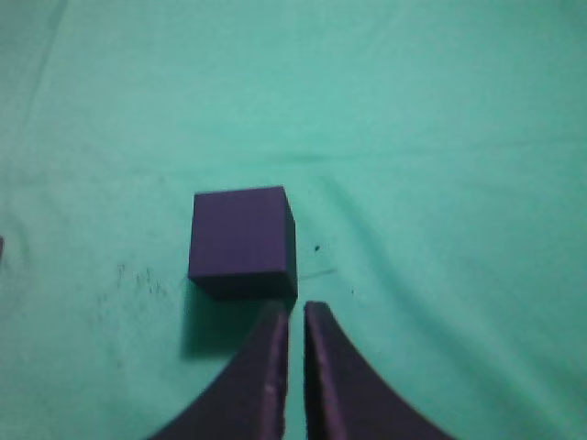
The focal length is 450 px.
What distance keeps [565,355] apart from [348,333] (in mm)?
123

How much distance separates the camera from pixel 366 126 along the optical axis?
34.2cm

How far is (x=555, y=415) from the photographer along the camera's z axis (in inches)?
9.68

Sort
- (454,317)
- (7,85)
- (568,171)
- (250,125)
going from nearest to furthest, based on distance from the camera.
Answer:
1. (454,317)
2. (568,171)
3. (250,125)
4. (7,85)

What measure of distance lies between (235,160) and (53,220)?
0.463 ft

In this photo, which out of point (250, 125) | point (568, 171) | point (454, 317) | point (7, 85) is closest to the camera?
point (454, 317)

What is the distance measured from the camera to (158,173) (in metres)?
0.345

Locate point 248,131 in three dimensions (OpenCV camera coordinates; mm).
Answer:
(-37, -57, 353)

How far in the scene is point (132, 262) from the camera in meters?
0.315

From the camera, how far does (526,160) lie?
0.313 m

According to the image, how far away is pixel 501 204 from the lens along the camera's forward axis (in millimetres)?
301

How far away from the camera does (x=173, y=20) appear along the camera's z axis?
1.387ft

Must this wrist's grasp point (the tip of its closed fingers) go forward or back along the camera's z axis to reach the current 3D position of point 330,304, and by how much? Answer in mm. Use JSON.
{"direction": "forward", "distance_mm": 165}

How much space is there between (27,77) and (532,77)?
1.402ft

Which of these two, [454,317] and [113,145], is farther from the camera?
[113,145]

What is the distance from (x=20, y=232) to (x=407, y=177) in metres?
0.285

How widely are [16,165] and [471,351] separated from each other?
36.2 centimetres

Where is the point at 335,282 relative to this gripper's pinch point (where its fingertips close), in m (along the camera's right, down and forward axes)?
(0.027, 0.026, 0.171)

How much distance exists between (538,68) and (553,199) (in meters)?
0.113

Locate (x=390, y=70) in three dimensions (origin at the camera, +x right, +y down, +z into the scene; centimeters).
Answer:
(7.6, -10.8, 36.4)

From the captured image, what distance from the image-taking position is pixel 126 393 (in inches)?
10.93

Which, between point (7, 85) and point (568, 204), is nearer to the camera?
point (568, 204)

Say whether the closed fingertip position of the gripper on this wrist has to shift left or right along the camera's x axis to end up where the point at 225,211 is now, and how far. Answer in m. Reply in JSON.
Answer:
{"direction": "left", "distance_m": 0.039}

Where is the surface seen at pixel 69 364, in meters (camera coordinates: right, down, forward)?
(-0.144, 0.102, 0.289)

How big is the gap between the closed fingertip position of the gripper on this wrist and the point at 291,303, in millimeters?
173

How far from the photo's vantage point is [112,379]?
0.926 feet
